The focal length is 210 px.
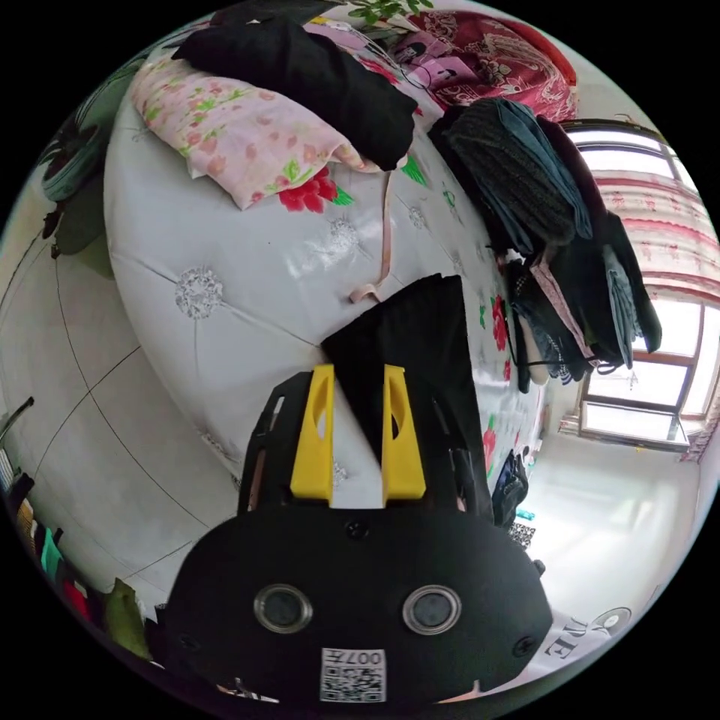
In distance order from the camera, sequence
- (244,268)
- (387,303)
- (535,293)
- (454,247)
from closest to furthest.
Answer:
(244,268), (387,303), (454,247), (535,293)

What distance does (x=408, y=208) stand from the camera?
0.988 ft

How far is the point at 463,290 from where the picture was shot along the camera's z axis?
421 millimetres

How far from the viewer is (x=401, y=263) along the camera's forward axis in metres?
0.297

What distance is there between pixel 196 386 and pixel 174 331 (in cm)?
5.1

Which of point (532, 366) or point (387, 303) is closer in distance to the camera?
point (387, 303)

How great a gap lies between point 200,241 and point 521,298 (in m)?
0.855

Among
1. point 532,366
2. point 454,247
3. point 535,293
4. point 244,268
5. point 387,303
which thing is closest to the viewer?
point 244,268

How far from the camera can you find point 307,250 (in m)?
0.206

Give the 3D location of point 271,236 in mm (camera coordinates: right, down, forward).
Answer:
(-92, -129, 178)

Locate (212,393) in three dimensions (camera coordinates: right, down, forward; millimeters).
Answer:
(-134, 25, 161)

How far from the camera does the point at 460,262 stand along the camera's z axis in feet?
1.352

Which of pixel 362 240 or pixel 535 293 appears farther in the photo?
pixel 535 293

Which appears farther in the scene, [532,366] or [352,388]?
[532,366]

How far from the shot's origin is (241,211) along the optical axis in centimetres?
15.2

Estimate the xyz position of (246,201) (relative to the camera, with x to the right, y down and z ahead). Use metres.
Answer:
(-0.108, -0.152, 0.144)

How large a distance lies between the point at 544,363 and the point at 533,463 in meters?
2.404

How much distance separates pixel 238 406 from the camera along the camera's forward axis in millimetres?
177

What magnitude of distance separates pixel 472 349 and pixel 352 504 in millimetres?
411

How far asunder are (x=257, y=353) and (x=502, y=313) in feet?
2.378

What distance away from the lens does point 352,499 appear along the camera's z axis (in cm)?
26.0

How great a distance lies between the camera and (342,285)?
0.237 m

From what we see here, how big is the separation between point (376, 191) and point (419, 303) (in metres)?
0.190
